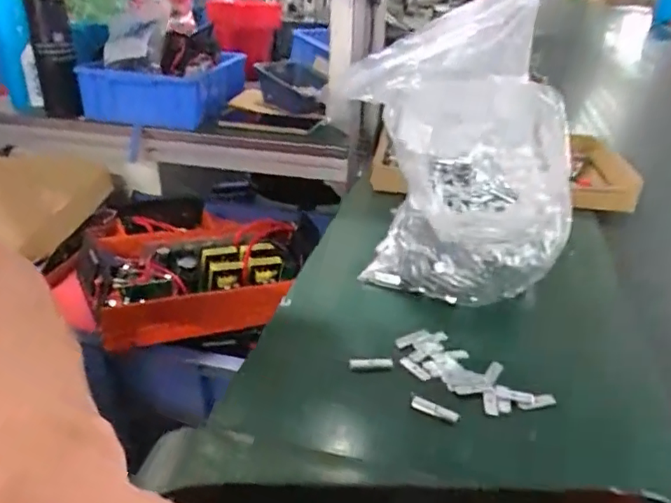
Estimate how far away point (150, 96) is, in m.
0.852
